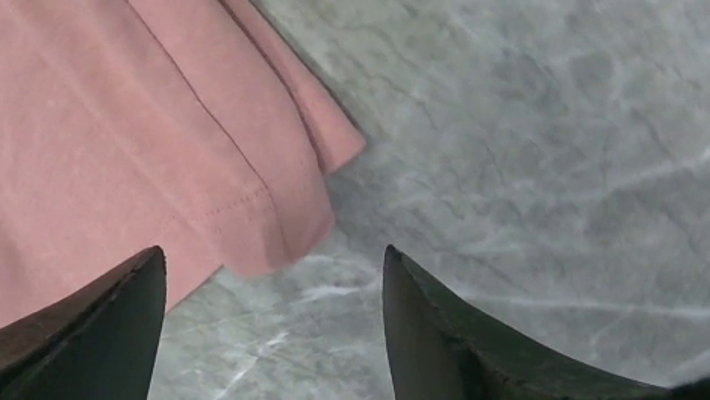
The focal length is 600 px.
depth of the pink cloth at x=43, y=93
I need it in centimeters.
19.8
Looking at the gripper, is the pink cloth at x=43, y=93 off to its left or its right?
left
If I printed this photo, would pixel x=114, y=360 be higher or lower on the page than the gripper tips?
lower
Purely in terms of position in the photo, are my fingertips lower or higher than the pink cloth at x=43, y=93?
lower
